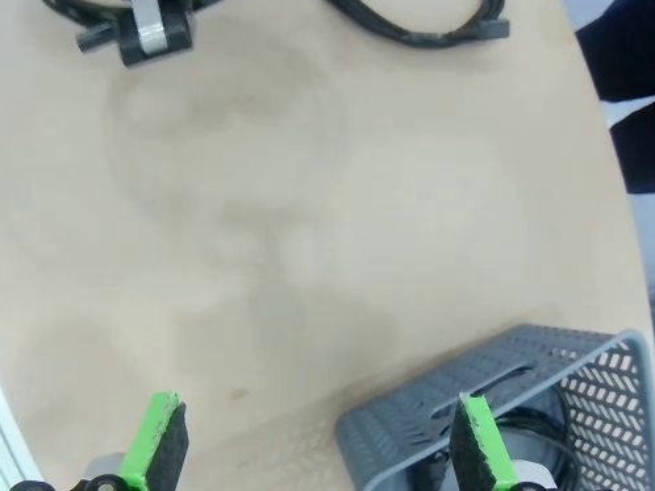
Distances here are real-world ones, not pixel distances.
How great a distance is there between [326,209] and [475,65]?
0.185 m

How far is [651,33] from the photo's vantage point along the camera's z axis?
0.548 metres

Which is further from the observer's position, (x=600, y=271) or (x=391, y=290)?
(x=600, y=271)

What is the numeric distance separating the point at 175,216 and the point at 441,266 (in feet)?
0.689

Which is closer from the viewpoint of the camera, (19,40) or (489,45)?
(19,40)

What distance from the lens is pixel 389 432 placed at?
0.288 metres

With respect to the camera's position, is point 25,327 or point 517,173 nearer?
point 25,327

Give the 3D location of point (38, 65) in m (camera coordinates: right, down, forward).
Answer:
(-0.235, -0.151, 0.322)

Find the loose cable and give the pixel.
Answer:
(428, 40)

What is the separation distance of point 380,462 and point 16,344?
29.0cm

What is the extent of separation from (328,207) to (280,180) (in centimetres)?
4.1

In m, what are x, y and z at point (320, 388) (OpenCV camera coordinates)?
(-0.006, 0.111, 0.359)

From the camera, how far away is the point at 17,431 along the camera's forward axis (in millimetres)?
312

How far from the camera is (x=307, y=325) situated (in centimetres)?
35.8

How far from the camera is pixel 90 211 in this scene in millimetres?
330

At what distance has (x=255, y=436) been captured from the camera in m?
0.350

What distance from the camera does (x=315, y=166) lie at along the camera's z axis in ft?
1.179

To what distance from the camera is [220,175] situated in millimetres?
348
